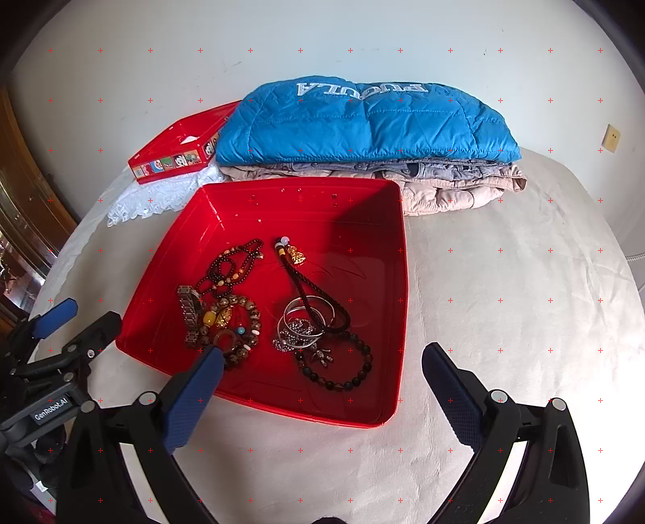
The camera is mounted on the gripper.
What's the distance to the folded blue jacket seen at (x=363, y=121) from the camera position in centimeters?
28
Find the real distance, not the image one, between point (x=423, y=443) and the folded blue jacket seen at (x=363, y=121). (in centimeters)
37
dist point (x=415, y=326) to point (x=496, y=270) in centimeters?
13
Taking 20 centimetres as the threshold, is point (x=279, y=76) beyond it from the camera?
Yes
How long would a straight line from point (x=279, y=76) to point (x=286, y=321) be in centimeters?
55
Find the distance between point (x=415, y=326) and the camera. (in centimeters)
22
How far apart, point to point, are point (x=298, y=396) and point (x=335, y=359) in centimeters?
5
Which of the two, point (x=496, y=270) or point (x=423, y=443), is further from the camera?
point (x=496, y=270)
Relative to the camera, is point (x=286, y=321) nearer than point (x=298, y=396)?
No
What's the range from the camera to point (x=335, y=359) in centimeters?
21
